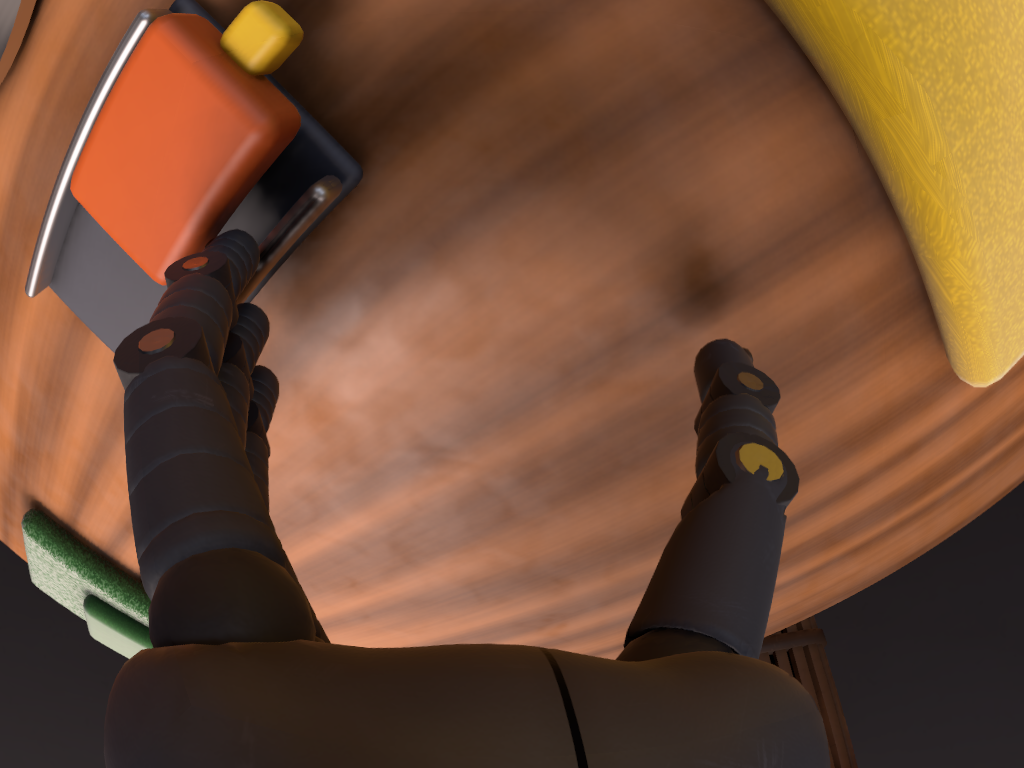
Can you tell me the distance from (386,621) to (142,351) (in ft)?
0.981

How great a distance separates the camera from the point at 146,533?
1.57 inches

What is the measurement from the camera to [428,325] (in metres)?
0.160

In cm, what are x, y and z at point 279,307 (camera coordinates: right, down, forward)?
(-8.3, -2.7, 15.4)

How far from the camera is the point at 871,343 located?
162mm

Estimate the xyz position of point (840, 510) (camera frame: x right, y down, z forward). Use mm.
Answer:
(198, 76, 232)

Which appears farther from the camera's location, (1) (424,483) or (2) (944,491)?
(2) (944,491)

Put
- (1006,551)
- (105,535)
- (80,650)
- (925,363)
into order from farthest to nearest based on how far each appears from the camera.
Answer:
(80,650), (1006,551), (105,535), (925,363)

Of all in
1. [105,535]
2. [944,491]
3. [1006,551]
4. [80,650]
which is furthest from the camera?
[80,650]

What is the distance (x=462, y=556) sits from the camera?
0.245 meters

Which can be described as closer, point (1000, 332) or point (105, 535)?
point (1000, 332)

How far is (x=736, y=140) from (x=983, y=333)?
0.126 meters

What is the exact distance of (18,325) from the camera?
0.498 feet

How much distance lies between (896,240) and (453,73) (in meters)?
0.167

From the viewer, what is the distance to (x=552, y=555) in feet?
0.802

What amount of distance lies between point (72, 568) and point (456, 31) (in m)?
0.462

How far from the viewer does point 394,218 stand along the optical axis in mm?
137

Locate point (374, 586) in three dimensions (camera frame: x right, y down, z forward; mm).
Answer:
(-86, 126, 270)

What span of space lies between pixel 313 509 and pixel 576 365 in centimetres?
15.3

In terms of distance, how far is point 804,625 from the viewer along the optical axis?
61.3 cm

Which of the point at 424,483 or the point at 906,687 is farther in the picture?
the point at 906,687

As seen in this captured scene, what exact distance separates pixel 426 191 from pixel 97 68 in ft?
0.444

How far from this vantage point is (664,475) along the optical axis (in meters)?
0.206
